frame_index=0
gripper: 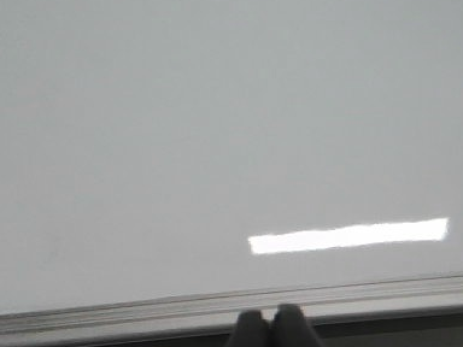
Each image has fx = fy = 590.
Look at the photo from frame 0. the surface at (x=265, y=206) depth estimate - 320 millimetres
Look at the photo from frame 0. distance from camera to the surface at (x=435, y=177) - 309 millimetres
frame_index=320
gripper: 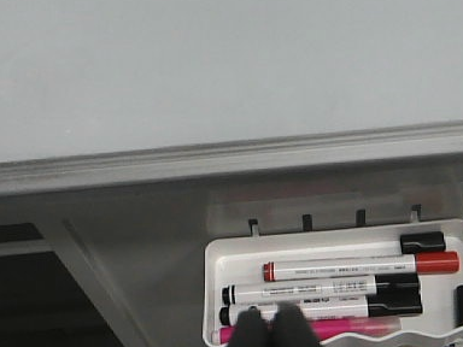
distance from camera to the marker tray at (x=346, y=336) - 389 millimetres
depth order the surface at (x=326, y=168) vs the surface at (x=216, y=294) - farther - The surface at (x=216, y=294)
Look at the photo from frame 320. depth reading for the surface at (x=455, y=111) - 303 millimetres
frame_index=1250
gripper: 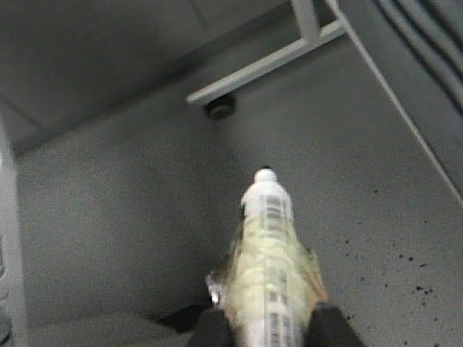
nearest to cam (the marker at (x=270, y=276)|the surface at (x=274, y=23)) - The marker at (x=270, y=276)
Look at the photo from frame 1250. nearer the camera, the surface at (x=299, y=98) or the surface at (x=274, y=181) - The surface at (x=274, y=181)
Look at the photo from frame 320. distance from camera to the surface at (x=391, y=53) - 296 millimetres
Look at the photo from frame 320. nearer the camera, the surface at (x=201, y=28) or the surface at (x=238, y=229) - The surface at (x=201, y=28)
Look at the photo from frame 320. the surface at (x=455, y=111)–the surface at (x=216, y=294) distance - 222 millimetres
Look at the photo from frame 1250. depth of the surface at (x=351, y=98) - 1181 millimetres
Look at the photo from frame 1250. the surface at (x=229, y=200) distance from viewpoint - 1174 millimetres
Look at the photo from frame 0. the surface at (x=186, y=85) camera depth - 336 millimetres
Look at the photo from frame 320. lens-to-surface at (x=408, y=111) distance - 306 millimetres
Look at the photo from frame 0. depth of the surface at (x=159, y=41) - 342 millimetres
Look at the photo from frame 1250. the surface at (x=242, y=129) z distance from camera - 1224 millimetres
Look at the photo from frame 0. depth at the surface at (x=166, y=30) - 342 millimetres
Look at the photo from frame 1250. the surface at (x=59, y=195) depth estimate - 1283 millimetres
